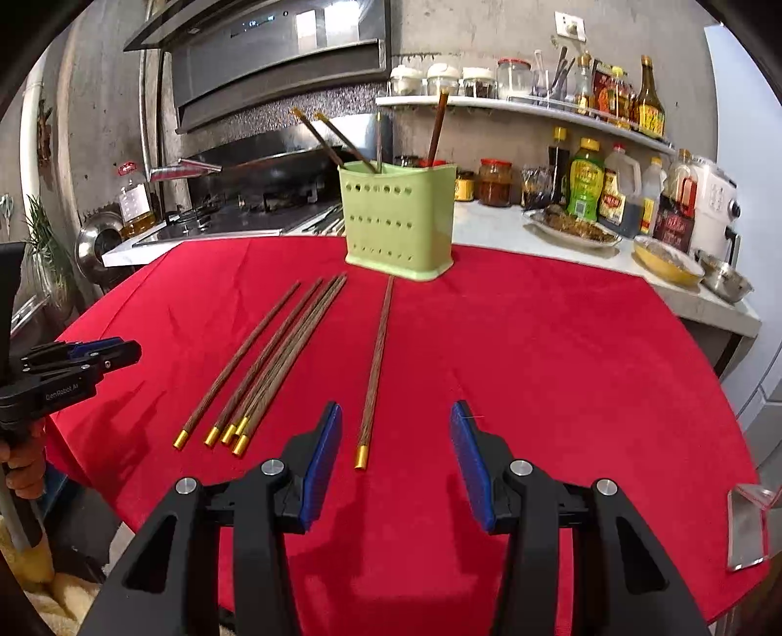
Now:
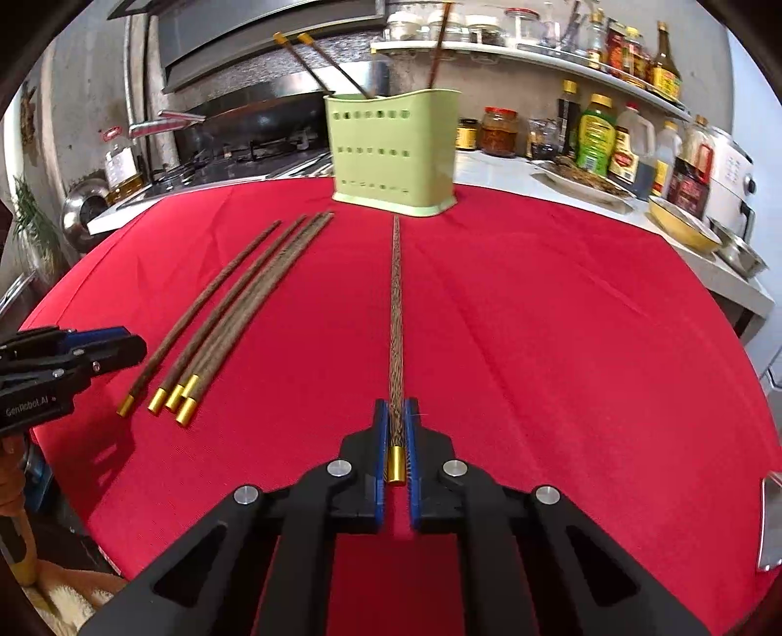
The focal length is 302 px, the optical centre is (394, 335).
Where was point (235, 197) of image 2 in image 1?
[254, 251]
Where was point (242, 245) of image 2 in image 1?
[269, 304]
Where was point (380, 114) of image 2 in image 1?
[387, 189]
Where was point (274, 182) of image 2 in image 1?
[289, 238]
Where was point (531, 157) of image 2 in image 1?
[524, 206]
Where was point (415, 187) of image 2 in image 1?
[417, 255]
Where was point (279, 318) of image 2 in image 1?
[311, 373]
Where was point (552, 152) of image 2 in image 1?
[543, 200]
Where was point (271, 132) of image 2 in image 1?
[283, 184]
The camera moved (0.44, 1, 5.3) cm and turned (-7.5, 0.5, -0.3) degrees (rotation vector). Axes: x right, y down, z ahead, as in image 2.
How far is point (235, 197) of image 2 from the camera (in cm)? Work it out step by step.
In image 1: (254, 251)
Lens distortion: too large to triangulate
Depth by eye ≈ 38.9 cm
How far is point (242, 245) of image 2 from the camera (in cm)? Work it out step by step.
In image 1: (269, 304)
Lens distortion: too large to triangulate
Depth by eye ≈ 26.1 cm
